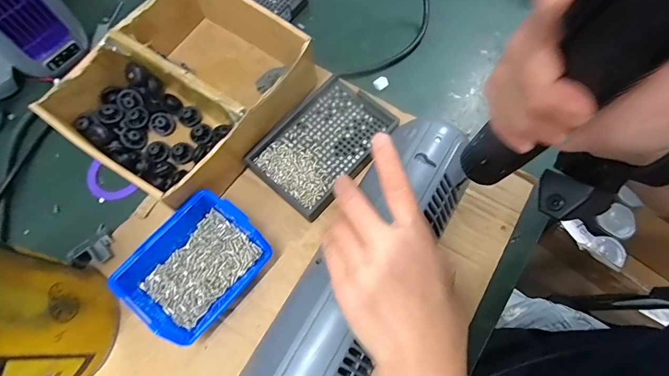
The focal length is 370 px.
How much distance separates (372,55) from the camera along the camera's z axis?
46.1cm

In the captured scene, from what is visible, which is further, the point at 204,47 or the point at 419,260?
the point at 204,47

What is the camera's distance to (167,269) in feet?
1.092

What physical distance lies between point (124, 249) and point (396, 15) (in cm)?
40.6

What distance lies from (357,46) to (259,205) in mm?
236

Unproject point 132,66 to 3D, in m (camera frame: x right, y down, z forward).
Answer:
(-0.209, -0.126, 0.394)

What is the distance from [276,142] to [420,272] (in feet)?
0.703

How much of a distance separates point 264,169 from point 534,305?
1.287 feet

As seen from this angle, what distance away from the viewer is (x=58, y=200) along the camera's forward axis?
405 mm

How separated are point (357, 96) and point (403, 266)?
0.223 m

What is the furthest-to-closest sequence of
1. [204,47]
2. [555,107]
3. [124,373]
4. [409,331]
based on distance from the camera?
[204,47], [124,373], [409,331], [555,107]

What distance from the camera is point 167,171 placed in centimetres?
37.6

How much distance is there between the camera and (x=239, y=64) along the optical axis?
1.384 feet

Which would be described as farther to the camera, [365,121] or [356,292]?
[365,121]

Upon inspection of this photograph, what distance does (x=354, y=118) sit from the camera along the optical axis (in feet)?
1.273

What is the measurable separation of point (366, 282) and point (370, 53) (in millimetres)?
325

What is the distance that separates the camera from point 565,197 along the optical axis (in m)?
0.243

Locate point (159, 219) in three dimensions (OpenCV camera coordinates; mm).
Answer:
(-171, 32, 368)

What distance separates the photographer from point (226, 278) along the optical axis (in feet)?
1.080

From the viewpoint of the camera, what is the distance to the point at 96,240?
357mm

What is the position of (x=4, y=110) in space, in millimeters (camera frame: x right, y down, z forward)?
(-365, -85, 422)

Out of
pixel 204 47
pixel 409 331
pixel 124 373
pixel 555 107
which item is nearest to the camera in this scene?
pixel 555 107

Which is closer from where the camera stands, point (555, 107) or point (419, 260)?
point (555, 107)
